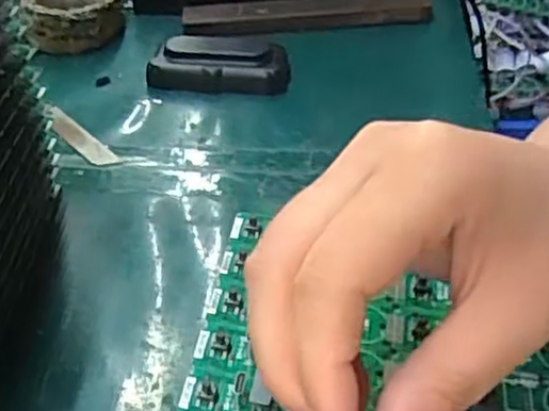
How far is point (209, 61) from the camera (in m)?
0.566
